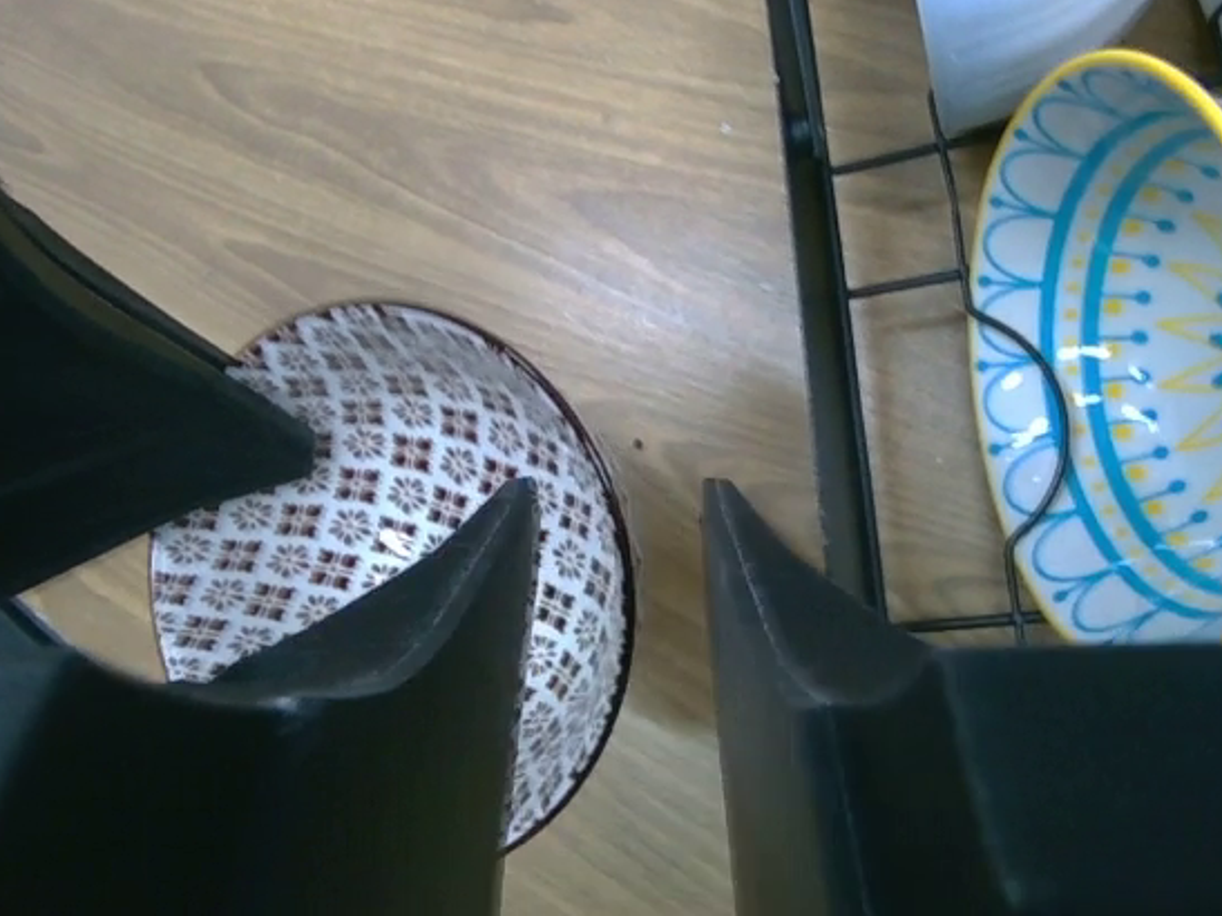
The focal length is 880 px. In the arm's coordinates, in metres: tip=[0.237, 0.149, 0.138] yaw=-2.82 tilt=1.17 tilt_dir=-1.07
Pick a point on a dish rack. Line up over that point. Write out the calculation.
Dish rack: at (823, 289)
Spot straight below the gripper: (641, 507)
Gap right in the image ≈ 0.025 m
Gap up in the image ≈ 0.057 m
Image right, in the arm's axes = (cos(yaw), sin(yaw)) = (cos(-2.82), sin(-2.82)) = (-0.949, -0.316)
Image up, in the arm's axes = (-sin(yaw), cos(yaw)) = (0.316, -0.949)
Move = gap right × image right + gap up × image up = 0.025 × (-0.949, -0.316) + 0.057 × (0.316, -0.949) = (-0.006, -0.062) m
Goal = tip + move = (0.237, 0.149) + (-0.006, -0.062) = (0.231, 0.087) m
Length of the move = √((-0.006)² + (-0.062)²) = 0.062 m
Lined up to begin with (within 0.02 m)? 0.062 ≥ 0.02, so no
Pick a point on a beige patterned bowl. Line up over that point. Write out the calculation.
Beige patterned bowl: at (421, 407)
Spot straight below the gripper: (641, 507)
Gap right in the image ≈ -0.060 m
Gap up in the image ≈ 0.028 m
Image right, in the arm's axes = (cos(yaw), sin(yaw)) = (cos(-2.82), sin(-2.82)) = (-0.949, -0.316)
Image up, in the arm's axes = (-sin(yaw), cos(yaw)) = (0.316, -0.949)
Move = gap right × image right + gap up × image up = -0.060 × (-0.949, -0.316) + 0.028 × (0.316, -0.949) = (0.066, -0.008) m
Goal = tip + move = (0.237, 0.149) + (0.066, -0.008) = (0.303, 0.141) m
Length of the move = √(0.066² + (-0.008)²) = 0.066 m
Lined up to begin with (within 0.02 m)? 0.066 ≥ 0.02, so no
